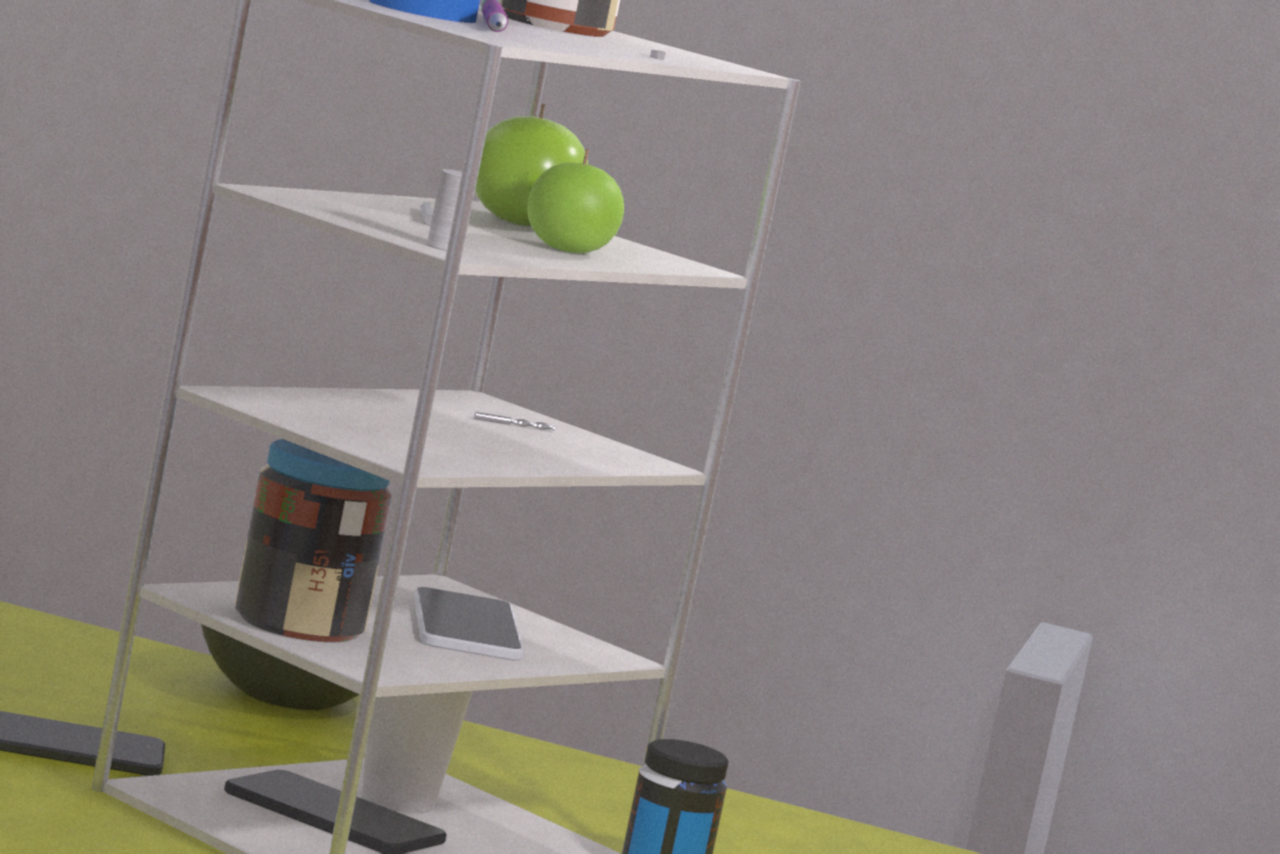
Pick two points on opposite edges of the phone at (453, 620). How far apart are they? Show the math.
Real size ≈ 7.1 cm
Edge pixels: (416, 614), (518, 632)
Size in the image = √((518 - 416)² + (632 - 614)²) = 104 px
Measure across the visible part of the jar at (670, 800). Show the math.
Real size ≈ 6.1 cm
Edge pixels: (634, 792), (721, 811)
Size in the image = √((721 - 634)² + (811 - 792)²) = 89 px
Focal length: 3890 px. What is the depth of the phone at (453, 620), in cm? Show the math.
Depth = focal length × real size / size in the image = 3890 × 7.1 / 104 = 265.6 cm
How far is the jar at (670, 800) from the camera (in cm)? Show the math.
Depth = focal length × real size / size in the image = 3890 × 6.1 / 89 = 266.6 cm
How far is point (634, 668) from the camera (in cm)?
267.1
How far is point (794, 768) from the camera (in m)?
5.94
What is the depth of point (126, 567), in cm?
634.6
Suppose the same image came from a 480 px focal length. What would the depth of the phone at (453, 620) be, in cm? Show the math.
Depth = focal length × real size / size in the image = 480 × 7.1 / 104 = 32.8 cm
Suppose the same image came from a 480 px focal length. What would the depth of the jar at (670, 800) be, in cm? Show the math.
Depth = focal length × real size / size in the image = 480 × 6.1 / 89 = 32.9 cm
